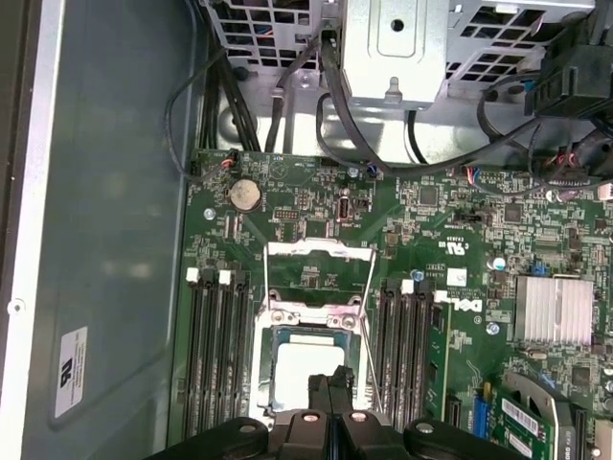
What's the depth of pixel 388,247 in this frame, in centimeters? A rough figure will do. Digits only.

26

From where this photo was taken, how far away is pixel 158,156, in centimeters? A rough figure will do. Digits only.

21

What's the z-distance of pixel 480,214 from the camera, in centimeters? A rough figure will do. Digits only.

26

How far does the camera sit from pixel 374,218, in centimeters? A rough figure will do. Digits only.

26

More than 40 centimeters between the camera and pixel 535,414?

no

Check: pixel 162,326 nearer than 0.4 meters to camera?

yes

